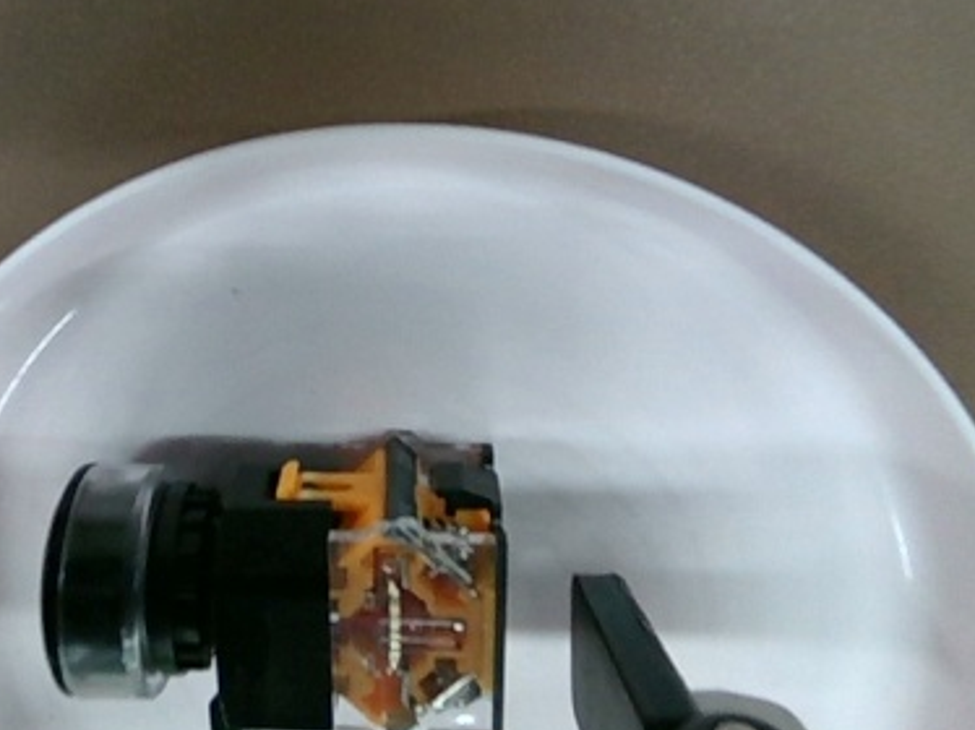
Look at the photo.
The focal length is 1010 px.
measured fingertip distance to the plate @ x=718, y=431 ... 75 millimeters
